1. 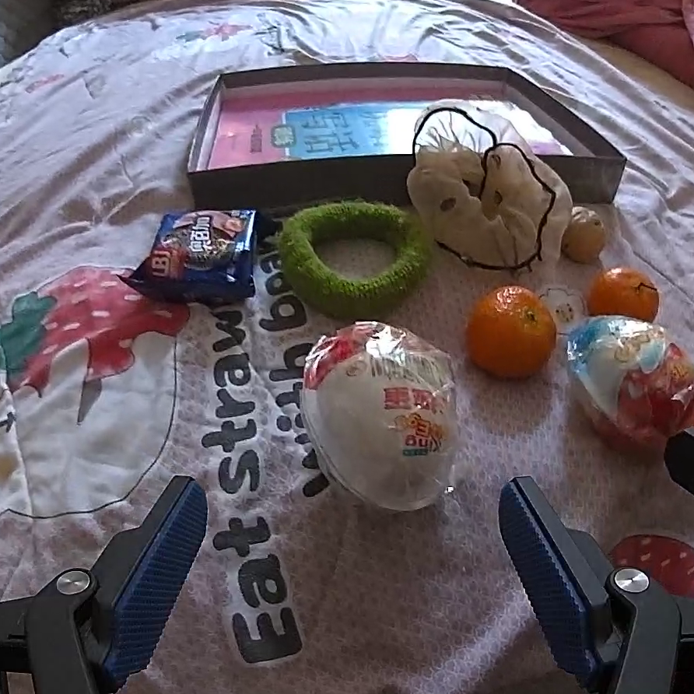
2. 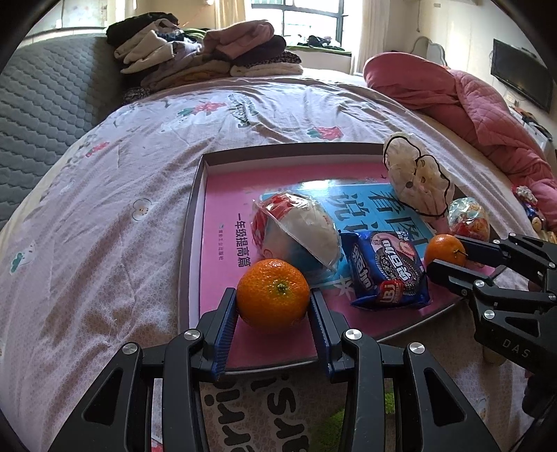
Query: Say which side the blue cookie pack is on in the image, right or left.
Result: Right.
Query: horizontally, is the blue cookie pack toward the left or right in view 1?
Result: Left.
